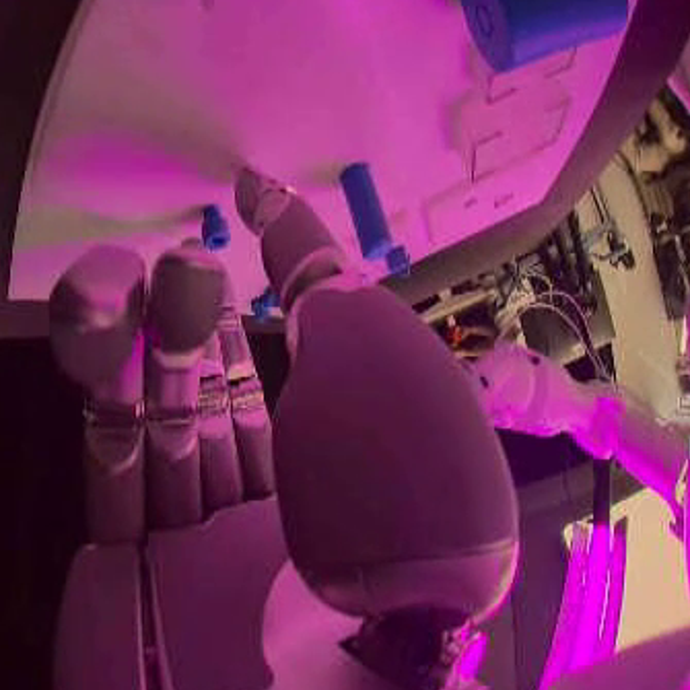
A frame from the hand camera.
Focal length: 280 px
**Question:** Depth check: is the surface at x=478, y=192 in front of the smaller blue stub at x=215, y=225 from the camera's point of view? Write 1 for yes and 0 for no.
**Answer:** 0

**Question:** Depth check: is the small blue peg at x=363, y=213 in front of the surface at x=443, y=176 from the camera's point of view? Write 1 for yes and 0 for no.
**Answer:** 1

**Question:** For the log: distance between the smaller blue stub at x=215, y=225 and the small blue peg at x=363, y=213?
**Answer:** 6.9 cm or so.

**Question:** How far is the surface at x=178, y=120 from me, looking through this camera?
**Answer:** Looks like 7.3 cm.

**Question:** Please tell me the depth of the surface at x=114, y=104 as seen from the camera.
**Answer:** Estimated at 5.4 cm.

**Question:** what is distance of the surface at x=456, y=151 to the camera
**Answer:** About 15.8 cm.

